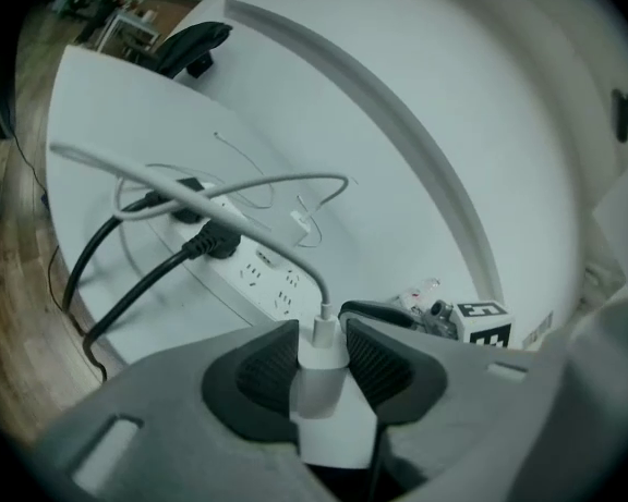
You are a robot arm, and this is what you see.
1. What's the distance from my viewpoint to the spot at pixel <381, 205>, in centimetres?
101.5 centimetres
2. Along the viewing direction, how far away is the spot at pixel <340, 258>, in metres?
0.513 metres
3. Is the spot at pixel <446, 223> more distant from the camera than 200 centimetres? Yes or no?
No
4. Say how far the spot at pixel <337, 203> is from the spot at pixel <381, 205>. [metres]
0.294 metres
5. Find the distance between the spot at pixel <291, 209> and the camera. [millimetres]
442 millimetres
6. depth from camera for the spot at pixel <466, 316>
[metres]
0.132 metres
